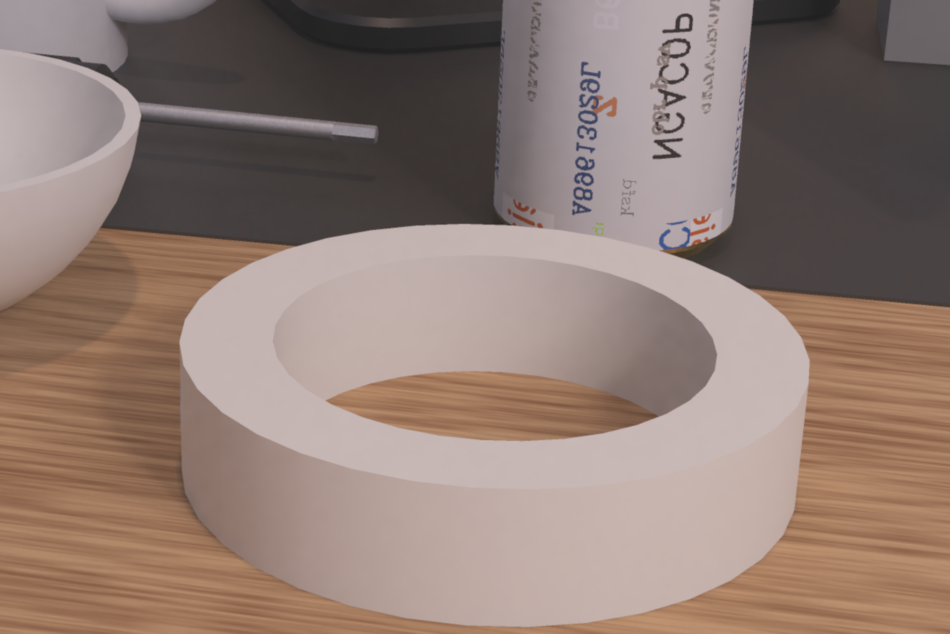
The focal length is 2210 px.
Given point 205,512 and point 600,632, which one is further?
point 205,512

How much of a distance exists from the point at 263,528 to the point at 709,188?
0.518 feet

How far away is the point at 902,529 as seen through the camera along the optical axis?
37.3cm

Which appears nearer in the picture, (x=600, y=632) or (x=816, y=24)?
(x=600, y=632)

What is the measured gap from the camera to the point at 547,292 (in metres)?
0.415

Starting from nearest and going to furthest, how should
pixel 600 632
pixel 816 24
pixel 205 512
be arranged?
pixel 600 632
pixel 205 512
pixel 816 24

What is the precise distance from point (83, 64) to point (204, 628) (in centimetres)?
21.4

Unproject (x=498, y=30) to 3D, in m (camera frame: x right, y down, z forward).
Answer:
(0.006, -0.079, 0.611)

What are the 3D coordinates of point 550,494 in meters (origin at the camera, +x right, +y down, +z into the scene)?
(0.011, 0.027, 0.331)

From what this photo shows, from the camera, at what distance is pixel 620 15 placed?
1.463ft

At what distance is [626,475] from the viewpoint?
0.336 meters

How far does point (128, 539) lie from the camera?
0.360 meters

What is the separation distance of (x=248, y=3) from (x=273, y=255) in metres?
0.250

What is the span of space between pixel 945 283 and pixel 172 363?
16.6 centimetres

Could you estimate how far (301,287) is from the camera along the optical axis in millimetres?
396

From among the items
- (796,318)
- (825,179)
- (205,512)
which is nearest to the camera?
(205,512)

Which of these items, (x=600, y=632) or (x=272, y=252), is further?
(x=272, y=252)

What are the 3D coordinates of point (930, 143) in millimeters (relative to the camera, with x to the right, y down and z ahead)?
(114, -43, 554)

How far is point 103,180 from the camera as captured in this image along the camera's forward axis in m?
0.419

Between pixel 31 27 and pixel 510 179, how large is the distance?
0.148m

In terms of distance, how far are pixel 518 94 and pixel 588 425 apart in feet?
0.300

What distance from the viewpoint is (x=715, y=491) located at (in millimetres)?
345

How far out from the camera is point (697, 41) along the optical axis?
451 millimetres
